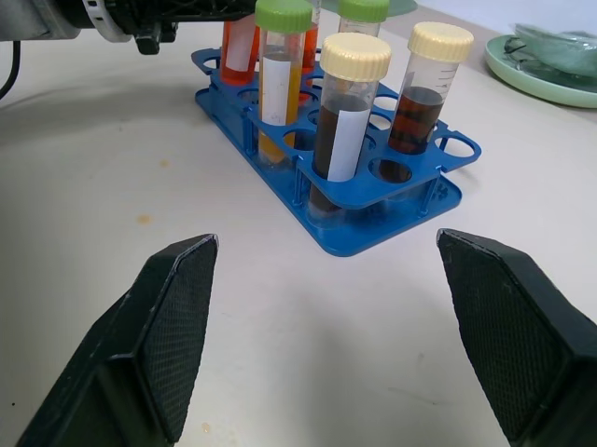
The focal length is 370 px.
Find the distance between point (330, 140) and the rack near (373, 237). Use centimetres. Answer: 7.4 centimetres
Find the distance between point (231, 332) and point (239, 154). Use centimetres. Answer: 16.6 centimetres
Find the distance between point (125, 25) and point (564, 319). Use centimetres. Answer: 29.3 centimetres
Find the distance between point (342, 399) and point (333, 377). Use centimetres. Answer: 1.1 centimetres
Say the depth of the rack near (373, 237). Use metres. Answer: 0.244 metres
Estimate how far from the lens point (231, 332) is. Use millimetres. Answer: 190 millimetres
